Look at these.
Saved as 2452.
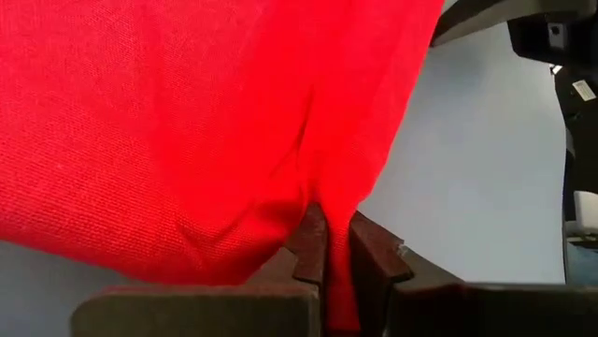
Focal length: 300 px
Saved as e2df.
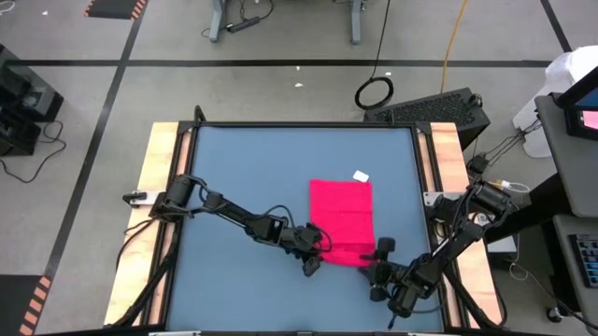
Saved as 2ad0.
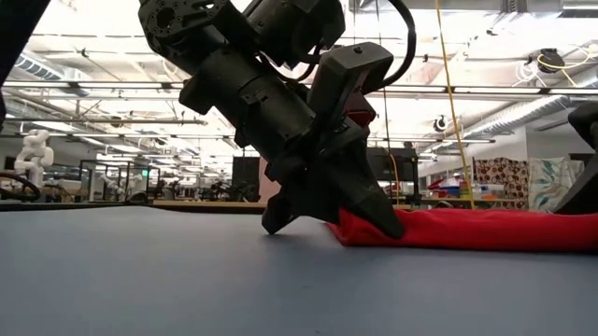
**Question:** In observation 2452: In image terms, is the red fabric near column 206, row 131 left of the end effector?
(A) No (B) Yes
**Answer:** B

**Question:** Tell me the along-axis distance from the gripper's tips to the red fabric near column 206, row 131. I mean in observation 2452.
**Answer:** 11 mm.

